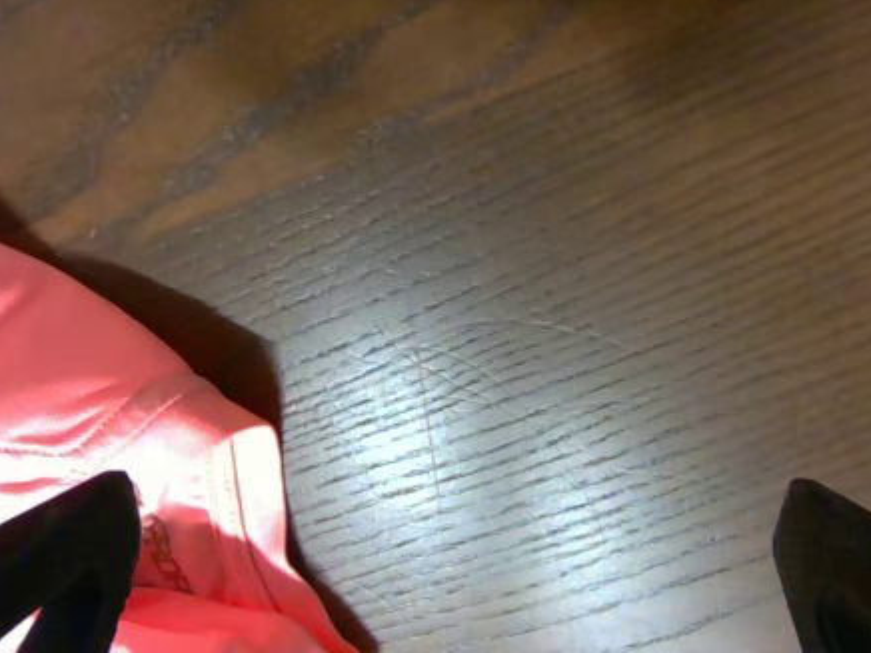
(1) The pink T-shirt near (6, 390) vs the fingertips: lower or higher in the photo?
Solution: Higher
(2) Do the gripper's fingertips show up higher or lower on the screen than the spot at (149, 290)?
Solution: Lower
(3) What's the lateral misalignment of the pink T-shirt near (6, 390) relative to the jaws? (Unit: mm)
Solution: Left by 97 mm
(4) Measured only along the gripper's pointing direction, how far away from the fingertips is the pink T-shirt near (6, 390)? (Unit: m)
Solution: 0.045 m
